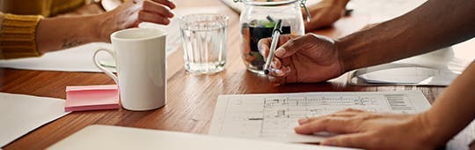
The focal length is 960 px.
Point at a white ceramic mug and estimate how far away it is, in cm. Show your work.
Location: (139, 67)
Edge pixels: (133, 28), (145, 109)
Apparent size = sqrt((145 - 133)**2 + (109 - 28)**2) = 82 px
True size ~ 11.5 cm
Distance = focal length * true size / apparent size = 960 * 11.5 / 82 = 134.6 cm
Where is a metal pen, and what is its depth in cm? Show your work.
Location: (273, 45)
Edge pixels: (266, 74), (281, 19)
Apparent size = sqrt((281 - 266)**2 + (74 - 19)**2) = 57 px
True size ~ 8.9 cm
Distance = focal length * true size / apparent size = 960 * 8.9 / 57 = 149.9 cm
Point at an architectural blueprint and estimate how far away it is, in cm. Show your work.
Location: (300, 107)
Edge pixels: (212, 121), (425, 98)
Apparent size = sqrt((425 - 212)**2 + (121 - 98)**2) = 214 px
True size ~ 30.0 cm
Distance = focal length * true size / apparent size = 960 * 30.0 / 214 = 134.6 cm
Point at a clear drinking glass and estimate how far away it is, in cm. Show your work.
Location: (204, 42)
Edge pixels: (203, 14), (205, 72)
Apparent size = sqrt((205 - 203)**2 + (72 - 14)**2) = 58 px
True size ~ 9.5 cm
Distance = focal length * true size / apparent size = 960 * 9.5 / 58 = 157.2 cm
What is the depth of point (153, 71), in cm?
134.8
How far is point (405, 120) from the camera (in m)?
1.205
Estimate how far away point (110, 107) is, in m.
1.373
